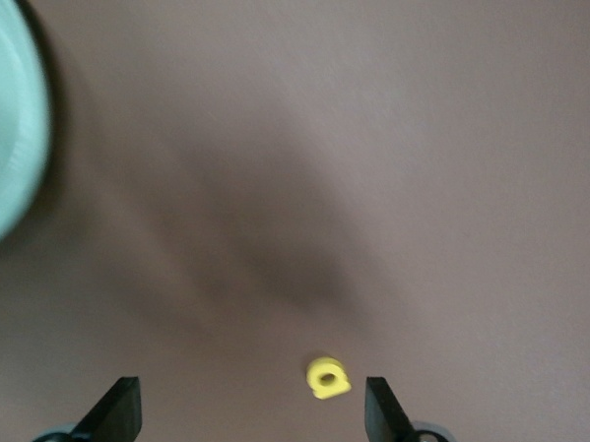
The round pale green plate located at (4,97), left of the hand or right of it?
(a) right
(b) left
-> b
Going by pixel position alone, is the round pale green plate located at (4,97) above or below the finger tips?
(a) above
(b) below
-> a
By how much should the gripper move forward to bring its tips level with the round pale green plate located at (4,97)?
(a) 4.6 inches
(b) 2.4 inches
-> b
